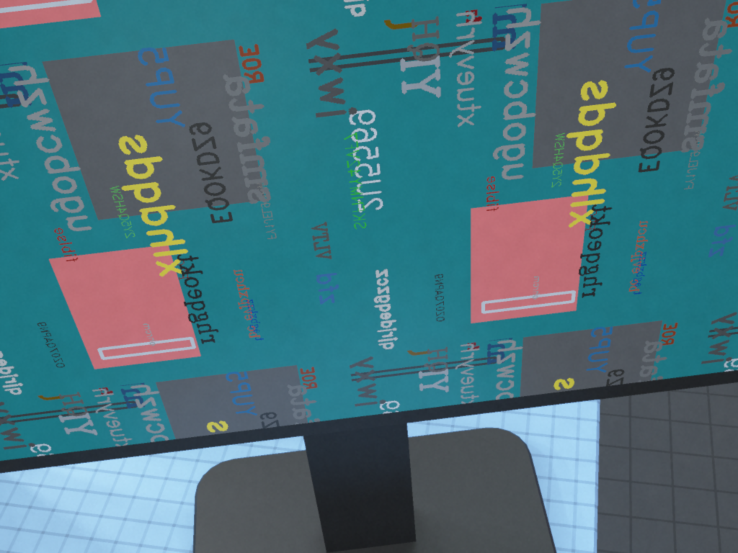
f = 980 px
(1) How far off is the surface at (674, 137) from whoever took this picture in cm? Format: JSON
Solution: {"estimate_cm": 38.8}
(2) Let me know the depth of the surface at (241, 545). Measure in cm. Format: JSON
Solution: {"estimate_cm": 60.6}
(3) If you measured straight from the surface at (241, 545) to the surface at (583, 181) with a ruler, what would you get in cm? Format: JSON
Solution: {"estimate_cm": 33.5}
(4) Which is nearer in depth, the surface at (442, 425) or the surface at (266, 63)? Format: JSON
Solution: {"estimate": "surface at (266, 63)"}
